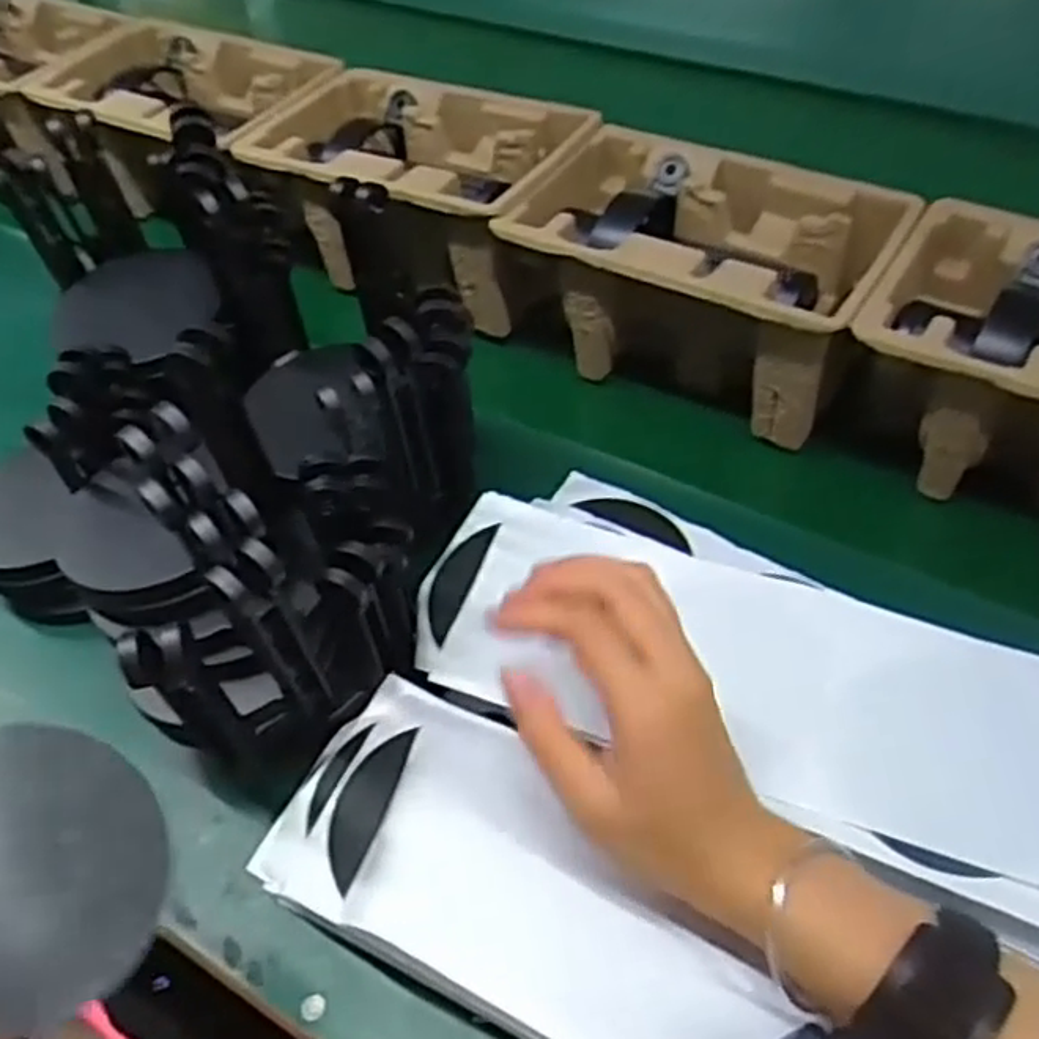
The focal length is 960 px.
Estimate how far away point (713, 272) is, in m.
0.569
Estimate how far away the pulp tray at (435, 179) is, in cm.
70.1
